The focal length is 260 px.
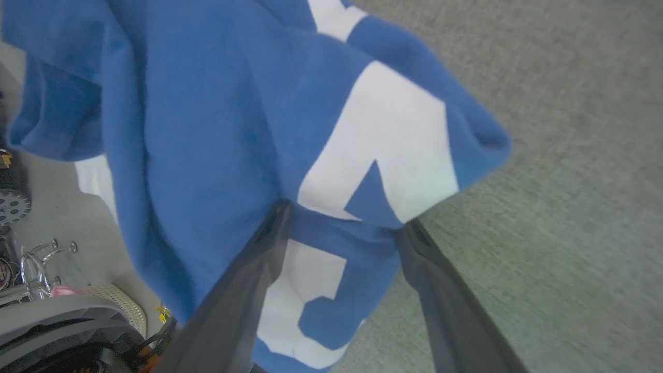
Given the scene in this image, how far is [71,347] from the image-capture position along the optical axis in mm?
213

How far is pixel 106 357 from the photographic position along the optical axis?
22.9 cm
